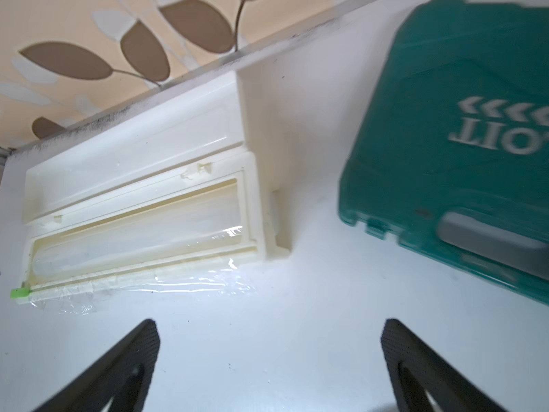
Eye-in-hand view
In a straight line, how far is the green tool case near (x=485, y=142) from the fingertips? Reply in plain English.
The distance separating the green tool case near (x=485, y=142) from the fingertips is 18.8 centimeters.
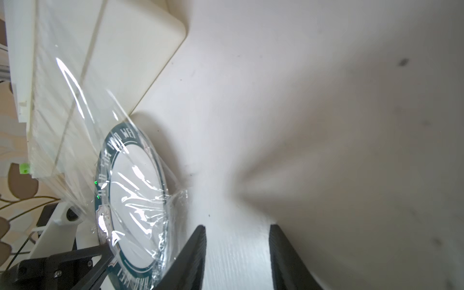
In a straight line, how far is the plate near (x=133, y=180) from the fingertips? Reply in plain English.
The distance separating the plate near (x=133, y=180) from the fingertips is 14.6 centimeters.
